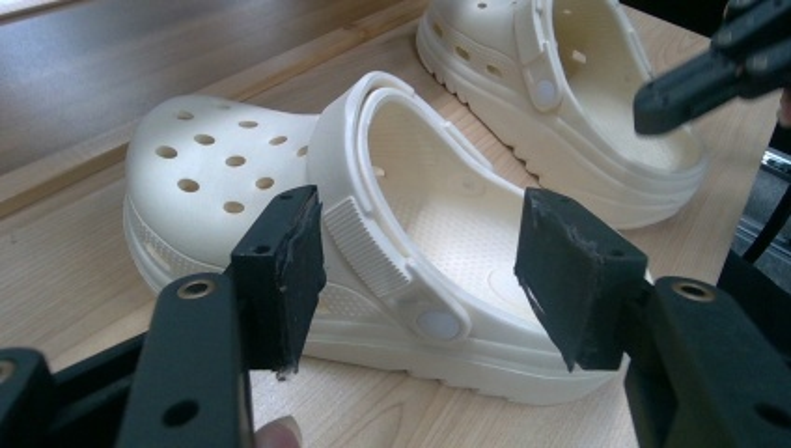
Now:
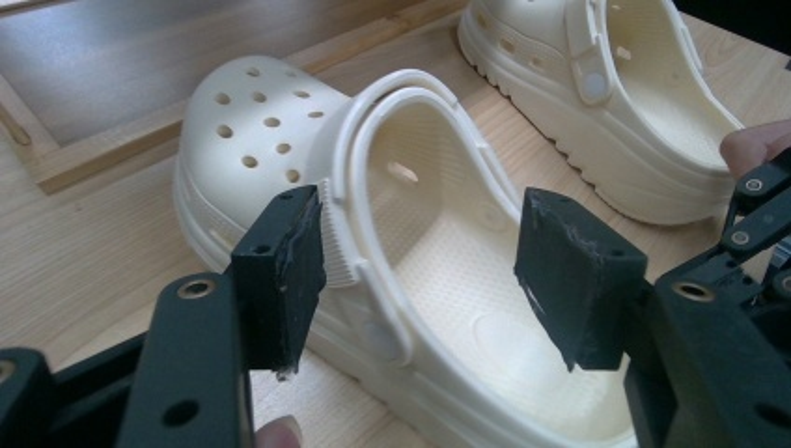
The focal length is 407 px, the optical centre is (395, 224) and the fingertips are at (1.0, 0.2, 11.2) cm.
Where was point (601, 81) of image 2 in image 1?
[551, 88]
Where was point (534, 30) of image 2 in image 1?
[486, 38]
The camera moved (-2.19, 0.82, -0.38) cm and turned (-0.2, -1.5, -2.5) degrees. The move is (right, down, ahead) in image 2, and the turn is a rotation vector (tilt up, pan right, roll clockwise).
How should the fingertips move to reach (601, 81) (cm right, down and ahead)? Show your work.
Match in image 1: (551, 88)
Lens distortion: small
With the camera's turn undone = (551, 88) rotated by (0.2, 1.5, 2.5) degrees = (569, 92)
Parallax in x = 569 - 601 = -32 px
Pixels from centre = 569 - 395 = 174 px
Depth = (focal length × move right - pixels from centre × move ahead) / parallax = (407 × (-2.19) - 174 × (-0.38)) / (-32) = (-891.33 - (-66.12)) / (-32) = -825.21 / (-32) = 25.8 cm
Right of the camera ≈ 13.2 cm
Down from the camera ≈ -9.2 cm
From the fingertips = (right, down, depth) - fingertips = (13.2, -9.2, 25.8) - (1.0, 0.2, 11.2) = (12.2, -9.4, 14.6) cm
If I closed now, would that point be between the fingertips? no
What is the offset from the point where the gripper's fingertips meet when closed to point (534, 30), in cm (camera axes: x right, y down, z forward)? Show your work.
Match in image 1: (486, 38)
Lens distortion: small
With the camera's turn undone = (486, 38) rotated by (0.2, 1.5, 2.5) degrees = (506, 39)
Parallax in x = 506 - 534 = -28 px
Pixels from centre = 506 - 395 = 111 px
Depth = (focal length × move right - pixels from centre × move ahead) / parallax = (407 × (-2.19) - 111 × (-0.38)) / (-28) = (-891.33 - (-42.18)) / (-28) = -849.15 / (-28) = 30.3 cm
Right of the camera ≈ 10.4 cm
Down from the camera ≈ -14.6 cm
From the fingertips = (right, down, depth) - fingertips = (10.4, -14.6, 30.3) - (1.0, 0.2, 11.2) = (9.4, -14.8, 19.1) cm
If I closed now, would that point be between the fingertips? no
